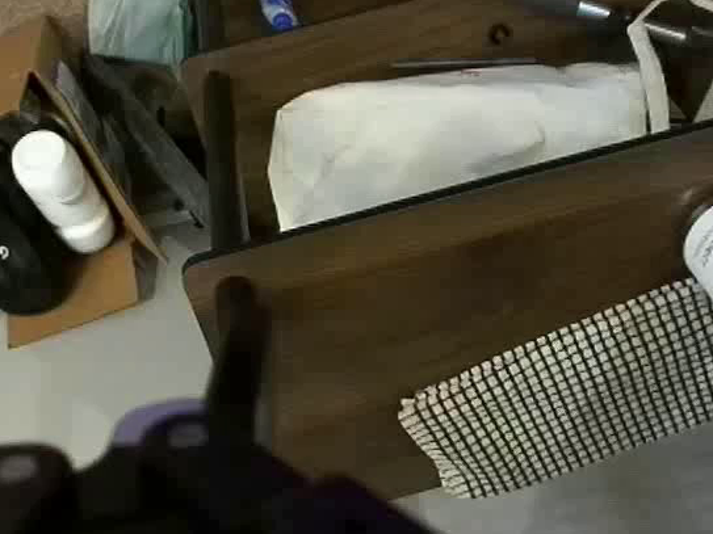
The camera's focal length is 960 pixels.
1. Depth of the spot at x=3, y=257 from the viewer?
Approximately 1.17 metres
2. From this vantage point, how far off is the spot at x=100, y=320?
Approximately 1.28 metres
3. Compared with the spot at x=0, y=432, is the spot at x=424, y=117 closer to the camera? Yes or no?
Yes
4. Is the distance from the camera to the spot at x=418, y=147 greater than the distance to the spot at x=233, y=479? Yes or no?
Yes
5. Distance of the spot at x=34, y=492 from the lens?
Approximately 0.10 metres
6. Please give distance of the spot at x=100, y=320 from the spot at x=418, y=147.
Approximately 0.80 metres
